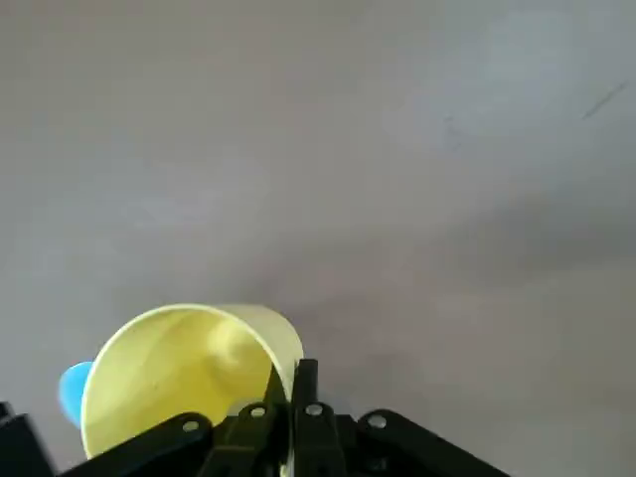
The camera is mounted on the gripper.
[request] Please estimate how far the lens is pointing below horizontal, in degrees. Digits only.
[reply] 76
